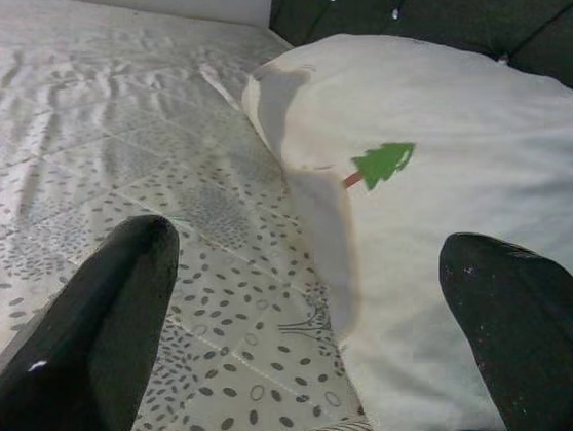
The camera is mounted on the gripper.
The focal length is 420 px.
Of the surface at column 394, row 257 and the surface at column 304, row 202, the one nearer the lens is the surface at column 394, row 257.
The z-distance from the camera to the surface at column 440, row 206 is 0.274 m.
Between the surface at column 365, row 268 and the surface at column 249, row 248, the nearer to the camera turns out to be the surface at column 365, row 268.
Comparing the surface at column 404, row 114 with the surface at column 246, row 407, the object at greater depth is the surface at column 404, row 114.
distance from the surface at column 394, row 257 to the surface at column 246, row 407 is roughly 0.130 m
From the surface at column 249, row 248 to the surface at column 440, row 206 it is 0.179 m.
